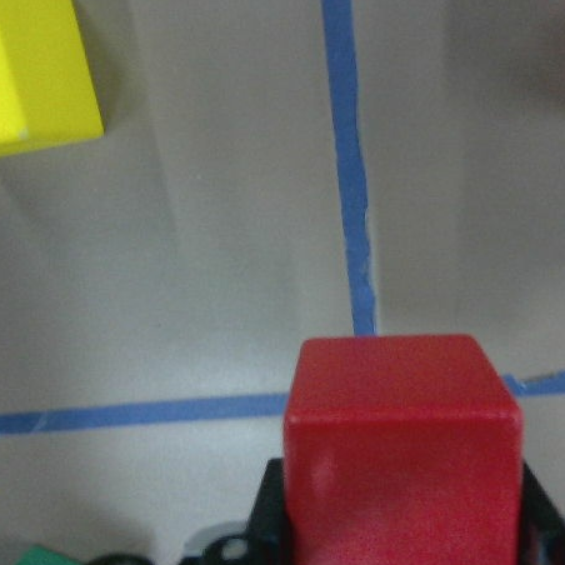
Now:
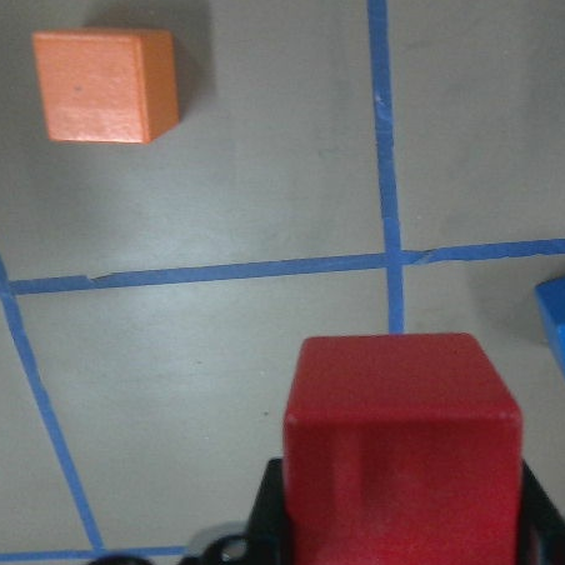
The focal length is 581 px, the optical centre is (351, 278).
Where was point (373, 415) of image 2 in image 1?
moved
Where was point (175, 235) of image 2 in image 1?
out of view
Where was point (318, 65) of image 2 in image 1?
out of view
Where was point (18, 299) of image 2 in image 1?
hidden
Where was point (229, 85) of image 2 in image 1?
out of view
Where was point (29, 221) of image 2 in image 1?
[445, 287]
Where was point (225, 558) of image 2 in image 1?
on the gripper
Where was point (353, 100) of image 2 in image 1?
out of view
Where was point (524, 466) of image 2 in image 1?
on the gripper
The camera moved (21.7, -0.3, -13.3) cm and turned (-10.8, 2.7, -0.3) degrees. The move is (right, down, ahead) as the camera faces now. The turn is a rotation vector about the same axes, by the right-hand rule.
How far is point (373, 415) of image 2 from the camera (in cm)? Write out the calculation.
Same point in image 1: it moved, so can't triangulate
Depth ≈ 12.1 cm
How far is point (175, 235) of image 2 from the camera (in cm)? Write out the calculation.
Same point in image 1: out of view, so can't triangulate
Depth ≈ 34.9 cm
